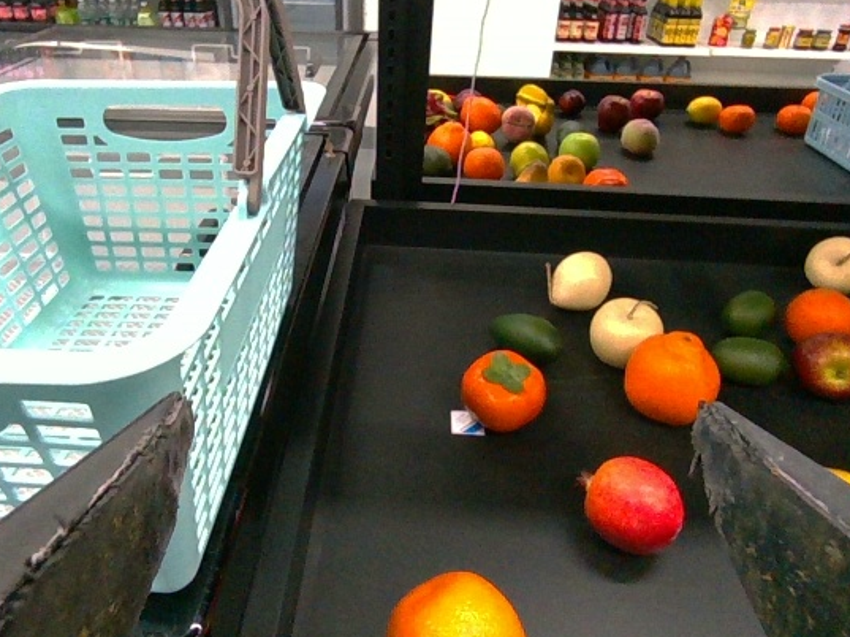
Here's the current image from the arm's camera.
What's the grasp width for the pomegranate? Use inches.
Side to side, the width of the pomegranate is about 3 in.
Depth of the orange from the viewer? Use inches.
The estimated depth of the orange from the camera is 17 in.
I want to know how far the pomegranate is from the camera. Use inches.
The estimated depth of the pomegranate from the camera is 20 in.
In this picture, how far from the camera is the teal basket? Use inches.
Looking through the camera, the teal basket is about 22 in away.
